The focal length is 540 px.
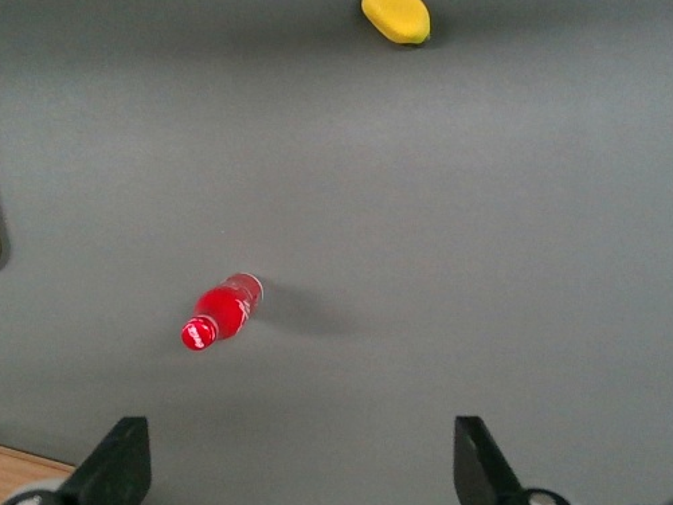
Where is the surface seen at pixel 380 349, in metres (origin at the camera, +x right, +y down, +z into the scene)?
(0.052, 0.115, 0.635)

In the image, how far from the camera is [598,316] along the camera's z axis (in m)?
0.625

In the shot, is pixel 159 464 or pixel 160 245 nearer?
pixel 160 245

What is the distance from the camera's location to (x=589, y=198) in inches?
23.59

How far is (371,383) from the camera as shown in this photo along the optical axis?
2.107ft

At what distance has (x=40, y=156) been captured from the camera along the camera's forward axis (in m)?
0.610

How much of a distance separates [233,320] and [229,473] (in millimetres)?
270

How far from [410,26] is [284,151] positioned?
187 millimetres

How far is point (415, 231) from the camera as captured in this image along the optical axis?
24.06 inches

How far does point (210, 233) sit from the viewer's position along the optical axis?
2.026 feet

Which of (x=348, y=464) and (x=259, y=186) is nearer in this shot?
(x=259, y=186)

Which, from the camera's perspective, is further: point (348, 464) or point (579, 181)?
point (348, 464)

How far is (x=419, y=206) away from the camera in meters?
0.606

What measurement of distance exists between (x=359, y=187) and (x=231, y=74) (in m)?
0.189

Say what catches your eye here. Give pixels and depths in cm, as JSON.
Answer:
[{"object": "bottle", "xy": [219, 310], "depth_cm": 49.7}]

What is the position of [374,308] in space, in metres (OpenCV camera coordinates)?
(0.044, 0.065, 0.627)

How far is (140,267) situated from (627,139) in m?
0.569

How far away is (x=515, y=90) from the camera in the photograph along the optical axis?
1.903 feet
